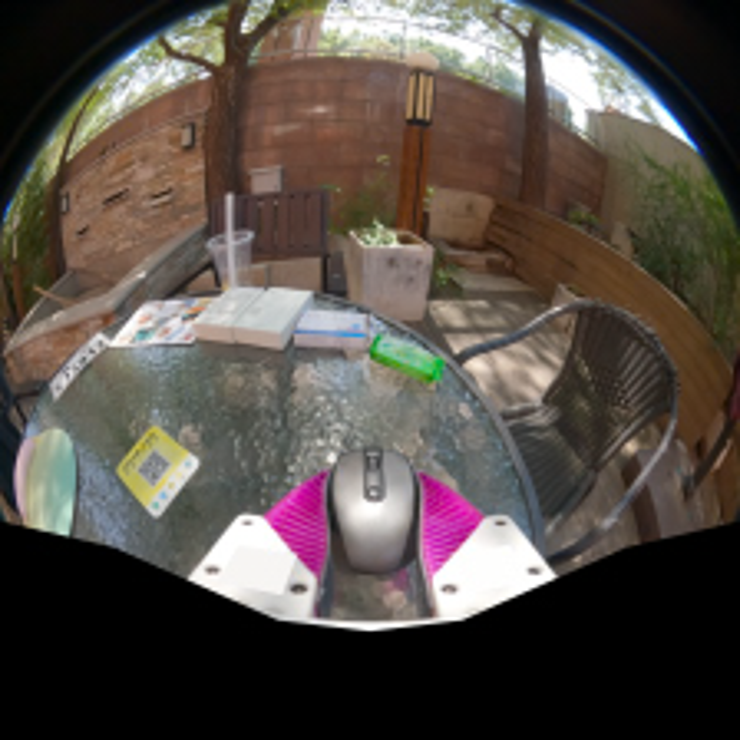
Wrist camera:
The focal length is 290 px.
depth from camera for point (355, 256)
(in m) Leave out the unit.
1.70
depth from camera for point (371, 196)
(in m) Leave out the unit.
2.81
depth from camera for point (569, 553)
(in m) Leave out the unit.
0.32
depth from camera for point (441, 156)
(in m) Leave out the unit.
2.56
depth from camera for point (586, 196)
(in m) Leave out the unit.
2.85
